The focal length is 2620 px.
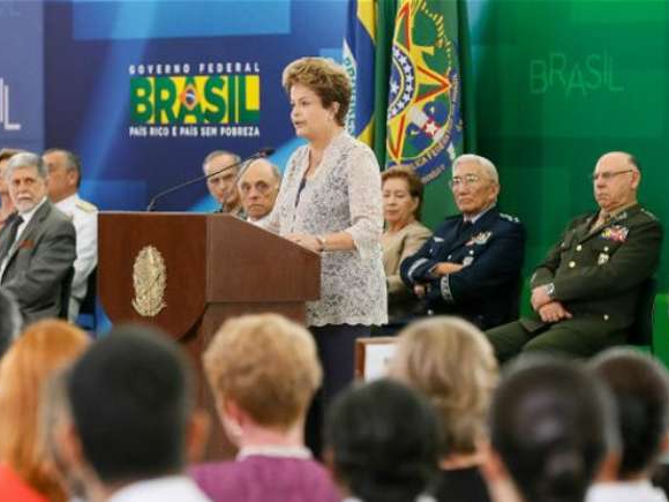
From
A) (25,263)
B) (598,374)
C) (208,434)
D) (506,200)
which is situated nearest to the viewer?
(598,374)

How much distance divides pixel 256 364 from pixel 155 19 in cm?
1084

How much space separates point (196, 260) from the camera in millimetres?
8239

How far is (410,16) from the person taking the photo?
12.7 metres

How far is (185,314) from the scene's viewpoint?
825cm

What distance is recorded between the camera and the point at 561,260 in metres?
11.7

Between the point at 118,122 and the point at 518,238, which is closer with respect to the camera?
the point at 518,238

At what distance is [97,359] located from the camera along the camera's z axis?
3.05 metres

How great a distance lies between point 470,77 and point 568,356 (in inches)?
83.8

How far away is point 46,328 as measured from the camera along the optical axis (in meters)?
4.44

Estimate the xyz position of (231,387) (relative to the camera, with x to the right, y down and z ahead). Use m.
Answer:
(-0.17, 0.23, 4.41)

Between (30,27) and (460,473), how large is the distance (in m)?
11.3

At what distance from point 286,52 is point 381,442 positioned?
437 inches

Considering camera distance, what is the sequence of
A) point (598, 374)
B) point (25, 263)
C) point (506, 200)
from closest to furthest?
1. point (598, 374)
2. point (25, 263)
3. point (506, 200)

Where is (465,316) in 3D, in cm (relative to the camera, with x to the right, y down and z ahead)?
(59, 30, 1185)

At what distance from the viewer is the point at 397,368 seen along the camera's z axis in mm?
4747

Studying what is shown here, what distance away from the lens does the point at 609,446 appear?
3.11m

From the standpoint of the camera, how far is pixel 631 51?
1243 centimetres

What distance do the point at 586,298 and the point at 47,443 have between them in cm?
788

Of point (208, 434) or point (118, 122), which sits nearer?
point (208, 434)

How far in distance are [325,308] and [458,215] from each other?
3.95m

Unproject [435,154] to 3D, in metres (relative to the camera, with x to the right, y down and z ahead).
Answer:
(0.49, -0.47, 12.66)
